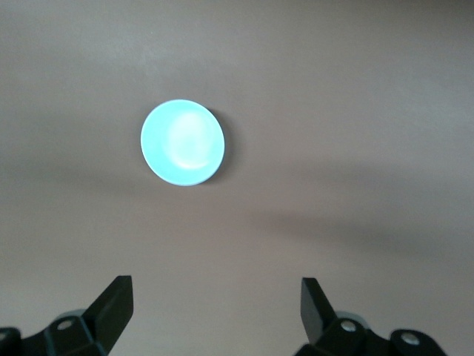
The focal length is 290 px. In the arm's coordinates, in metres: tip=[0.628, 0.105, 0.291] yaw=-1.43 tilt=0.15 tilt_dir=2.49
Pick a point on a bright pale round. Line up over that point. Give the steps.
Bright pale round: at (183, 144)
Going straight down, the gripper lands at: (250, 176)
Offset right in the picture ~ -0.103 m
Offset up in the picture ~ 0.049 m
Picture right, in the arm's axes = (cos(yaw), sin(yaw)) = (cos(-1.43), sin(-1.43)) = (0.140, -0.990)
Picture up, in the arm's axes = (-sin(yaw), cos(yaw)) = (0.990, 0.140)
Move = offset right * picture right + offset up * picture up = -0.103 * (0.140, -0.990) + 0.049 * (0.990, 0.140) = (0.034, 0.109) m
New position = tip + move = (0.628, 0.105) + (0.034, 0.109) = (0.662, 0.214) m
Distance to move = sqrt(0.034**2 + 0.109**2) = 0.114 m
Lined up before the move (within 0.02 m)? 0.114 >= 0.02, so no
